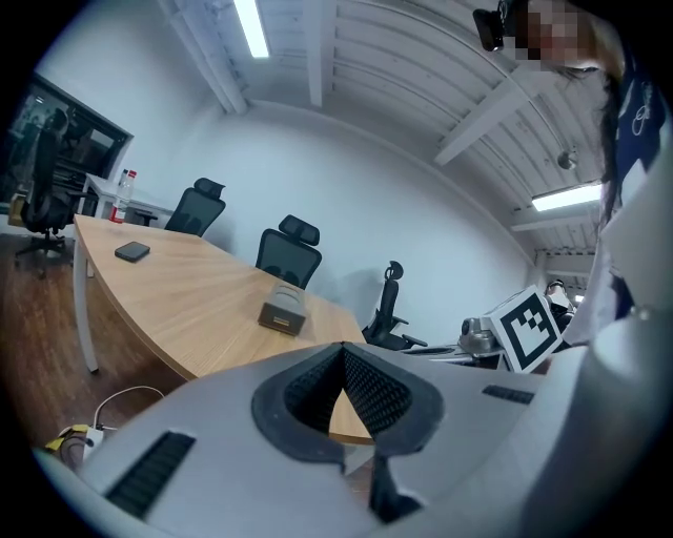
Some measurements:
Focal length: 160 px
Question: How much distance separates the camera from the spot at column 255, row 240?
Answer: 1.669 m

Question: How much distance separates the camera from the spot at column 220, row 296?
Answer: 0.401 m

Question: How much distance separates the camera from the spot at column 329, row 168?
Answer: 1.672 m

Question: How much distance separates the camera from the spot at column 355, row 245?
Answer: 1.752 m

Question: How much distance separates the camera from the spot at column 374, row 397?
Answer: 0.070 m

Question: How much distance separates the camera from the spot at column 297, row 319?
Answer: 0.405 m

